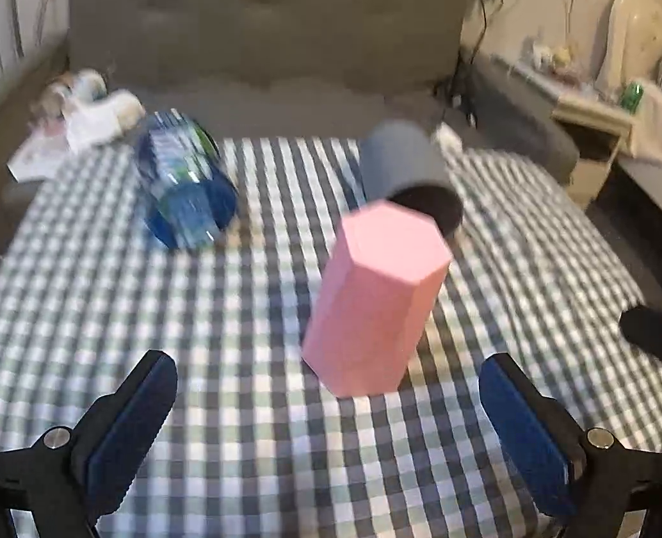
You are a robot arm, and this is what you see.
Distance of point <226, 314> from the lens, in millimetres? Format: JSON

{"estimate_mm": 249}

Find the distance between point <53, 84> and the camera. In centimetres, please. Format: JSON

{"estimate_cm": 76.7}

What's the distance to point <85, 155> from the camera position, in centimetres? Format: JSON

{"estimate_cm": 34.7}

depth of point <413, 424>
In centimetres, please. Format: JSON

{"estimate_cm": 21.3}

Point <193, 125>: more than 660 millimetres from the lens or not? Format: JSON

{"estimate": false}

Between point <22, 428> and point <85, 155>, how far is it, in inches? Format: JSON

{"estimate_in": 11.5}

